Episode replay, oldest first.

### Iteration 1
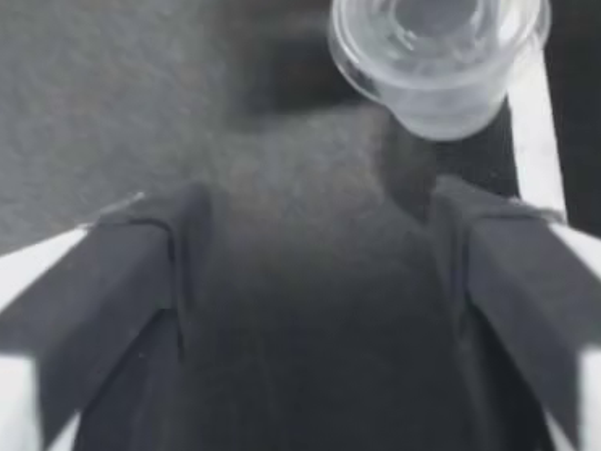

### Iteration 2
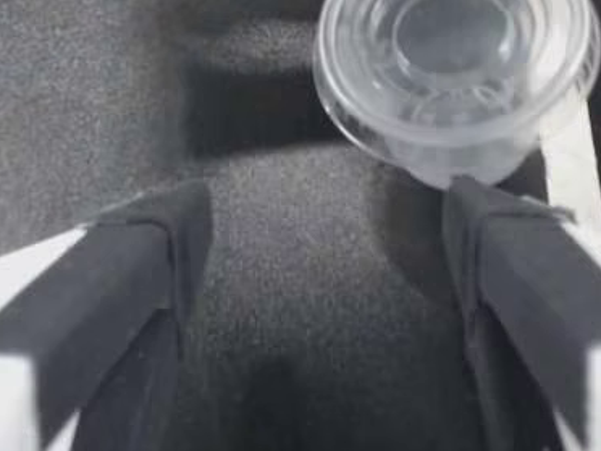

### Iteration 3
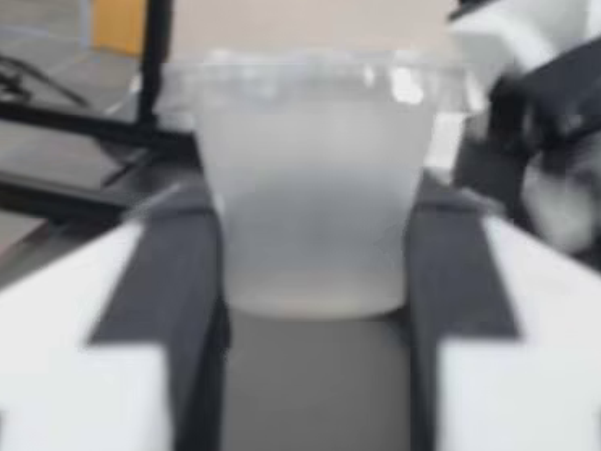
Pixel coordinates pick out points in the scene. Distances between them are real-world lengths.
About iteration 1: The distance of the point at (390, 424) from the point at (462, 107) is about 6.8 cm.
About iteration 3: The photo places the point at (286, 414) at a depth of 49.8 cm.
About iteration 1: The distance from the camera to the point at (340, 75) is 24.9 cm.
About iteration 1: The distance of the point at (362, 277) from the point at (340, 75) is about 5.5 cm.
